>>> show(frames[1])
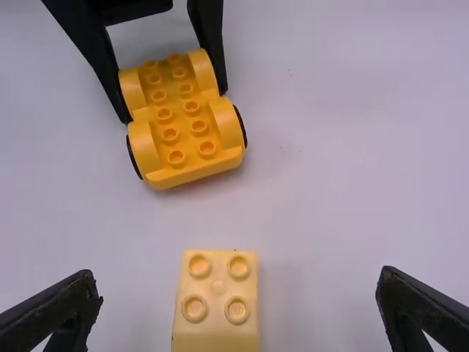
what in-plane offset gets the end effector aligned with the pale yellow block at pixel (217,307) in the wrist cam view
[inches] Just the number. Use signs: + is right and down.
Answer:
[-0.3, 0.7]
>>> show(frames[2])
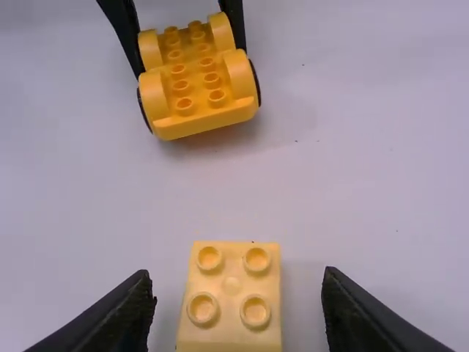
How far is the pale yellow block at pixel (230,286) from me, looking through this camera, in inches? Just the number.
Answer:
3.6
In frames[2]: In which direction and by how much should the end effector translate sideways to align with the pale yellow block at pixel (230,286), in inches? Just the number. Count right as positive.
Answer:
-0.1
